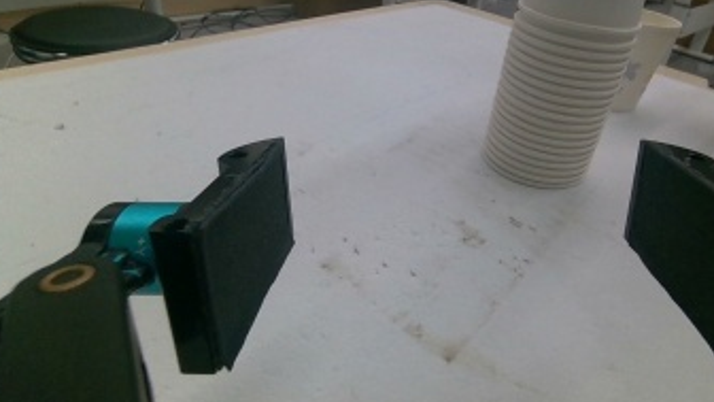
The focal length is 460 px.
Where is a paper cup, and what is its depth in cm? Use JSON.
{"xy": [661, 28], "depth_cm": 37.2}
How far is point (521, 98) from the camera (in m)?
0.275
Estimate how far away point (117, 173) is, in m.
0.254
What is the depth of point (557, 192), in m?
0.292
